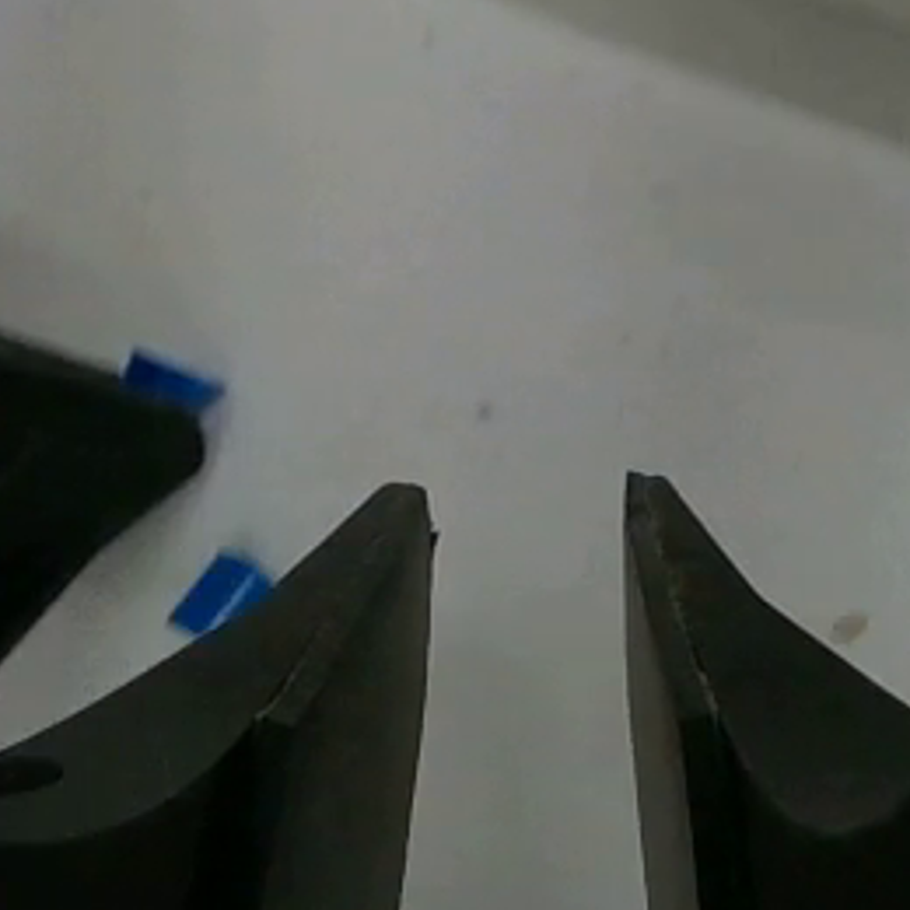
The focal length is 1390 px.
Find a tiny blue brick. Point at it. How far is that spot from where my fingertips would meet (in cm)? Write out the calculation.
Where the fingertips would meet: at (525, 511), depth ≈ 14.9 cm
Tiny blue brick: at (236, 575), depth ≈ 23.9 cm
Ahead = object depth - fingertip depth = 23.9 - 14.9 = 9.0 cm
Right of the fingertips ≈ -5.3 cm
Down from the fingertips ≈ 2.3 cm
Distance = √(ahead² + right² + down²) = √(9.0² + (-5.3)² + 2.3²) = 10.7 cm
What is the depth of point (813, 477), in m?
0.218
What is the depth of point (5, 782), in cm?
7.2
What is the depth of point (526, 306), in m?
0.241
